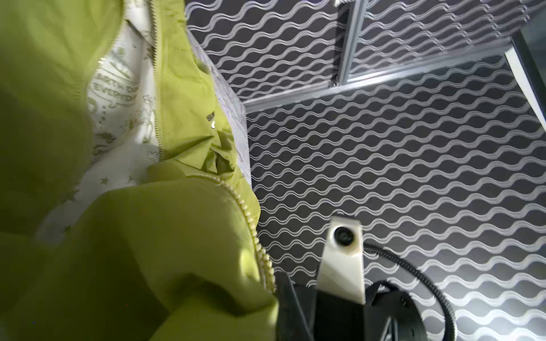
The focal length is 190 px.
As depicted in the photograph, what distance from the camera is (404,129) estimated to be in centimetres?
63.4

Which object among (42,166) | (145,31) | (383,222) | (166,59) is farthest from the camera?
(383,222)

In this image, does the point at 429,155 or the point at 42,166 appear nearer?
the point at 42,166

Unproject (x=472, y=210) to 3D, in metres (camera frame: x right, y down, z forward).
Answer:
(0.584, 0.132, 0.542)

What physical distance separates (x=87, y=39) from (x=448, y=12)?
75.4 centimetres

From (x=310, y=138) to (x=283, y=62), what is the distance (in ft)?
0.85

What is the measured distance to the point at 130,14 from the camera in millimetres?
195

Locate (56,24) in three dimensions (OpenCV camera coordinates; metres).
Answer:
(-0.153, -0.092, 0.137)

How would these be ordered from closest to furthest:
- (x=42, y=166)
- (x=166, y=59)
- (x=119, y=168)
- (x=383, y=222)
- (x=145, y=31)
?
(x=42, y=166) → (x=119, y=168) → (x=145, y=31) → (x=166, y=59) → (x=383, y=222)

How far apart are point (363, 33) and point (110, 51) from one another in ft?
1.95

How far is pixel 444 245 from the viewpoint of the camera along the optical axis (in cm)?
54.0

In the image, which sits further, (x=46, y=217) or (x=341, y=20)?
(x=341, y=20)

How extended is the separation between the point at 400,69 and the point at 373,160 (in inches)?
12.40

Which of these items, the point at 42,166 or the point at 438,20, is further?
the point at 438,20

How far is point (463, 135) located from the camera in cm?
58.8

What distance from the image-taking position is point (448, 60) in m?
0.63

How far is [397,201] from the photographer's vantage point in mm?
592

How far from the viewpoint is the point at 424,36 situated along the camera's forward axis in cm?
55.8

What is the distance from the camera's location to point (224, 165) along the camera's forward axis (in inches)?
14.37

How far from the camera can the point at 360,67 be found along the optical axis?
25.56 inches

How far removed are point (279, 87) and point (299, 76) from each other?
0.08 meters

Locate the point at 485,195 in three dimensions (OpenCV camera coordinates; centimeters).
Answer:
(62.1, 9.4, 54.2)

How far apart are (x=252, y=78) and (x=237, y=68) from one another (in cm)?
6.3
